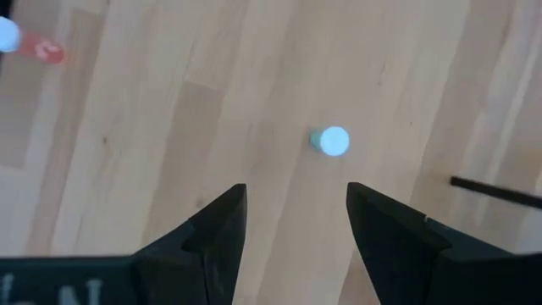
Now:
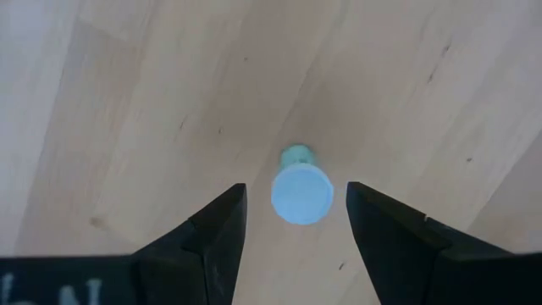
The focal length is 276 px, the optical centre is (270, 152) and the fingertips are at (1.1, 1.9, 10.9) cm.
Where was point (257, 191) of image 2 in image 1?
[297, 168]
